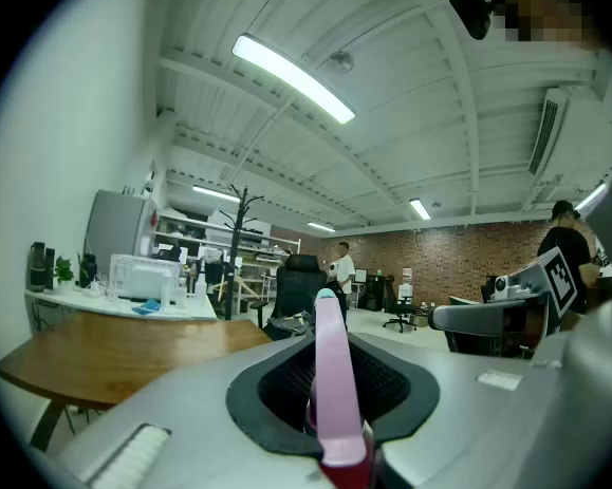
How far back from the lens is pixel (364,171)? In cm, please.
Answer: 233.0 cm
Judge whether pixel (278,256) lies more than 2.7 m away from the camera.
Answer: Yes
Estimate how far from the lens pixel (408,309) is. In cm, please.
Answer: 250.0 cm
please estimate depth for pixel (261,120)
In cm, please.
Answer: 174.7 cm
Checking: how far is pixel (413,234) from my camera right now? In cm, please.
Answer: 374.8 cm
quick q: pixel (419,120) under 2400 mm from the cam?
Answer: Yes
